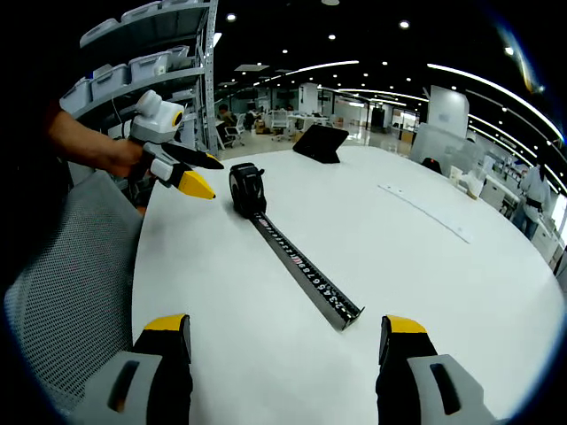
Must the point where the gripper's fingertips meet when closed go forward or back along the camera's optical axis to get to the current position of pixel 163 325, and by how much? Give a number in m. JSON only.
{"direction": "back", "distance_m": 0.043}

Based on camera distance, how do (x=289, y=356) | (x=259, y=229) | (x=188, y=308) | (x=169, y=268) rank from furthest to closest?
1. (x=259, y=229)
2. (x=169, y=268)
3. (x=188, y=308)
4. (x=289, y=356)

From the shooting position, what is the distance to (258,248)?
265 millimetres

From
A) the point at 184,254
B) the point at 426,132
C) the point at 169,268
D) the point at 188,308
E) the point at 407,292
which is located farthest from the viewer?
the point at 426,132

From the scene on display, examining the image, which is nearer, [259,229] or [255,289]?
[255,289]

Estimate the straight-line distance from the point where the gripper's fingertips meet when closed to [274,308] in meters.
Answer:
0.070

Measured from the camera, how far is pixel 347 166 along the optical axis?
0.587 m

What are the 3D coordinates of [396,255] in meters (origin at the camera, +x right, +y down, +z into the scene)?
(0.172, 0.047, 0.255)

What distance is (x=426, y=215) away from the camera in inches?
14.13

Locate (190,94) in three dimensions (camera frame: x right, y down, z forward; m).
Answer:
(-1.070, -1.470, 1.518)

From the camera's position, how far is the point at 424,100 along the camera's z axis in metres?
3.351

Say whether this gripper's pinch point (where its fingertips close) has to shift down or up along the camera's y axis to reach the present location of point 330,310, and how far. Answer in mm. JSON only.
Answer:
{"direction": "down", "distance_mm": 27}

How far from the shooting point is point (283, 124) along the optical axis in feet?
14.799

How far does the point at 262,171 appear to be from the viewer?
1.681ft

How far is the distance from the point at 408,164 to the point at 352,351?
90.6 centimetres

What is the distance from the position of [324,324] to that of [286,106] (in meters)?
6.042

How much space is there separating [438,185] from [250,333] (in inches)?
31.38

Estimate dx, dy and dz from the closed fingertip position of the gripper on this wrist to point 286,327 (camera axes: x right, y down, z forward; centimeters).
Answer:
(-0.4, 4.1, 4.5)

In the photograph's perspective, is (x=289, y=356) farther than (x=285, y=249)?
No

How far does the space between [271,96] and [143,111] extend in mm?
5905

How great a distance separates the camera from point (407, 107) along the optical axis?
12.795 ft

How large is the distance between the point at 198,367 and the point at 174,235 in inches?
8.98

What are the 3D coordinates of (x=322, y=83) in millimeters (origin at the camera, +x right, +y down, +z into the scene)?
(1106, -4410, 4538)

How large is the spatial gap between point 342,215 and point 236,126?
435.6 cm

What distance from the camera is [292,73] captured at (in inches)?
171.82

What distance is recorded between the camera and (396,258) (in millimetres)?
249

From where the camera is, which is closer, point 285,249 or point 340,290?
point 340,290
